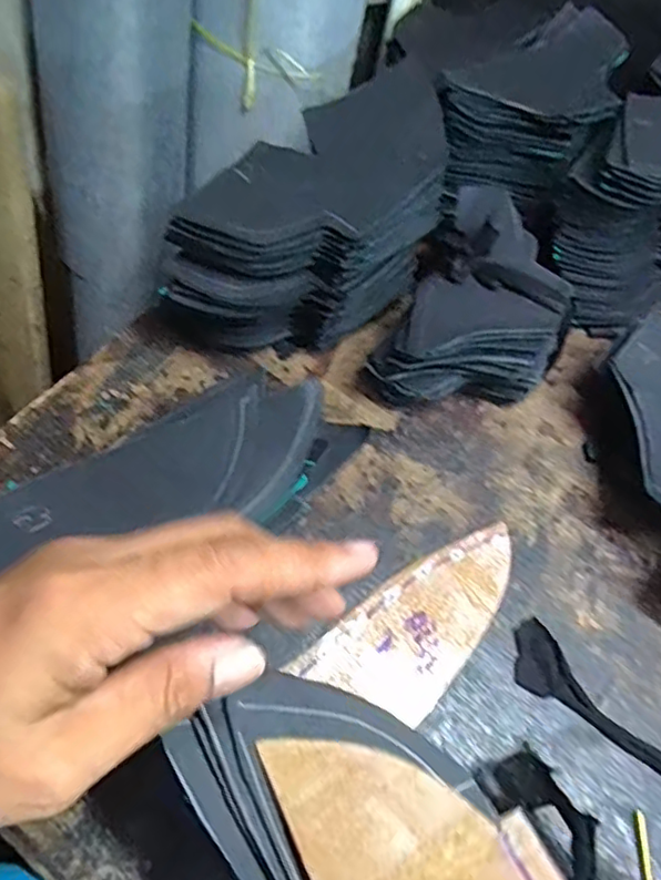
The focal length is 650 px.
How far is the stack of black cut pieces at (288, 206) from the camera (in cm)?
40.3
